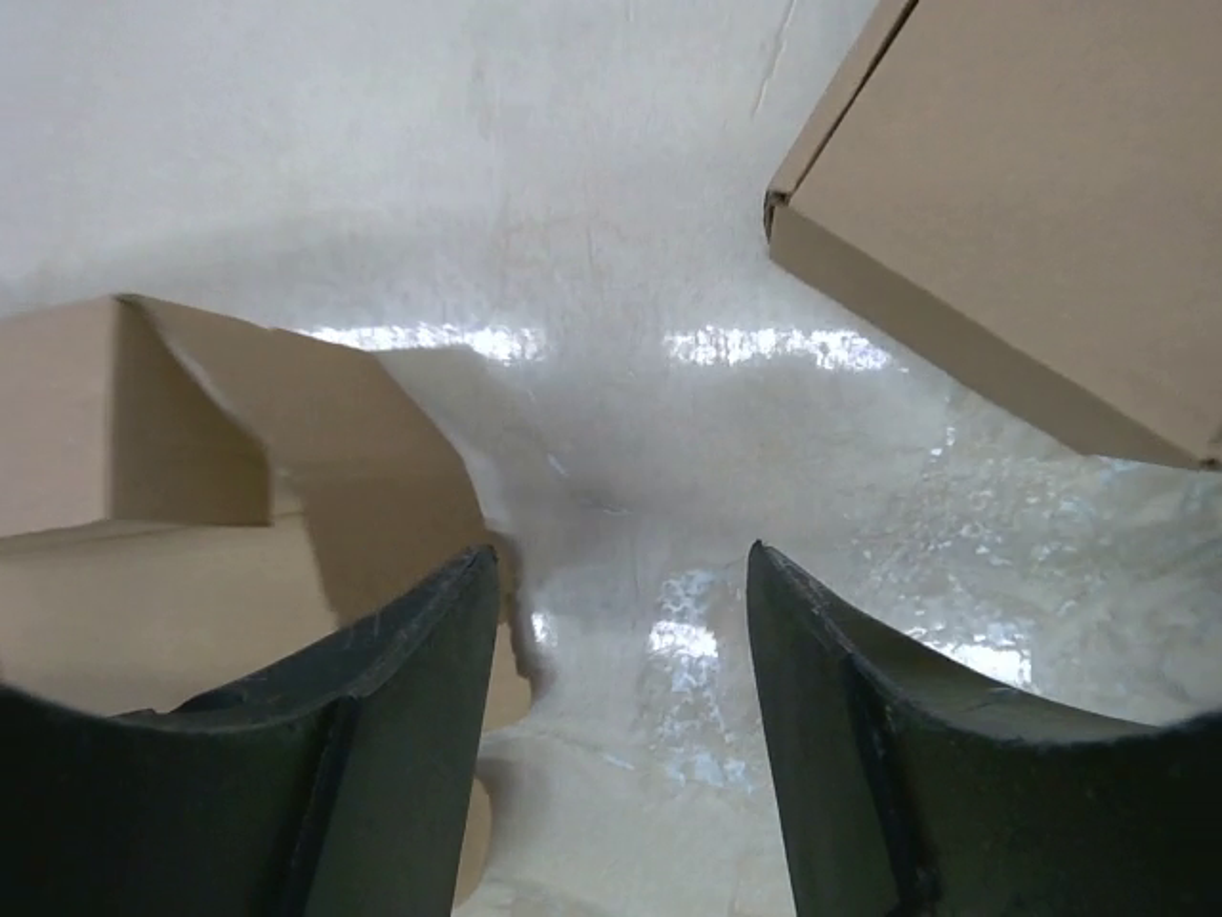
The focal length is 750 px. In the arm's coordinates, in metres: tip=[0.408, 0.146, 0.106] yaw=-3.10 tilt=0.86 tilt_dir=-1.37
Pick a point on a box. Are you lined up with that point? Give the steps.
Box: pixel (999, 186)
Spot straight below the gripper: (675, 518)
Offset right in the picture: about 0.075 m
Offset up in the picture: about 0.076 m
Picture right, in the arm's axes = (cos(yaw), sin(yaw)) = (cos(-3.10), sin(-3.10)) = (-0.999, -0.042)
Picture up, in the arm's axes = (-sin(yaw), cos(yaw)) = (0.042, -0.999)
Move = offset right * picture right + offset up * picture up = 0.075 * (-0.999, -0.042) + 0.076 * (0.042, -0.999) = (-0.072, -0.079) m
Target = tip + move = (0.408, 0.146) + (-0.072, -0.079) = (0.336, 0.067) m
Length of the move = sqrt((-0.072)^2 + (-0.079)^2) = 0.107 m
Lined up (within 0.02 m)? 0.107 >= 0.02, so no
